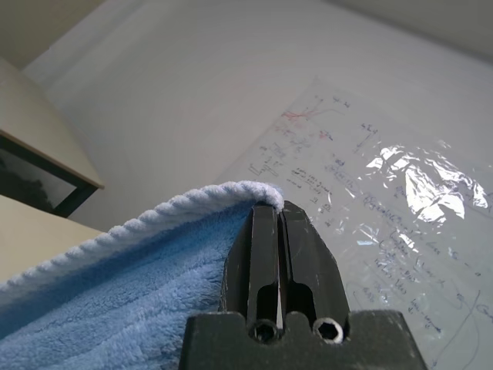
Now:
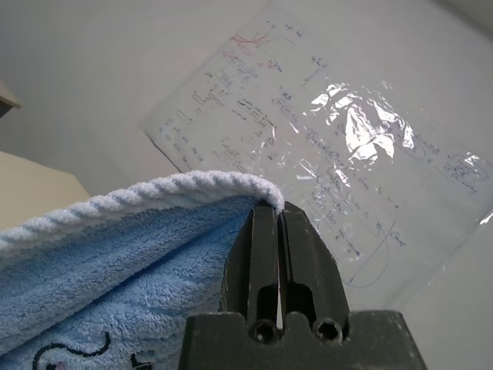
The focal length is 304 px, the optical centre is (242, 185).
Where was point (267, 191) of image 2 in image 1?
moved
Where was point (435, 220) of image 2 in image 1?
out of view
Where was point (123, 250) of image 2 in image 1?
hidden
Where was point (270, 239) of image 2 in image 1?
on the gripper
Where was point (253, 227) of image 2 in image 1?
on the gripper
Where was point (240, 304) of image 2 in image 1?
on the gripper
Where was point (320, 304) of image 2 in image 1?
on the gripper
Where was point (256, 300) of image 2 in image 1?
on the gripper
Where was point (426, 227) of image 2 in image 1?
out of view
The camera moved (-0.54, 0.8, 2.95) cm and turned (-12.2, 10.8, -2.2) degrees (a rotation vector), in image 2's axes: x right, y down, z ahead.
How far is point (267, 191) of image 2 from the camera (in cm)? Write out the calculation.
Match in image 1: it moved, so can't triangulate
Depth ≈ 12.0 cm
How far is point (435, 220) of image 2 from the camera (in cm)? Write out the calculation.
Match in image 1: out of view, so can't triangulate
Depth ≈ 93.1 cm
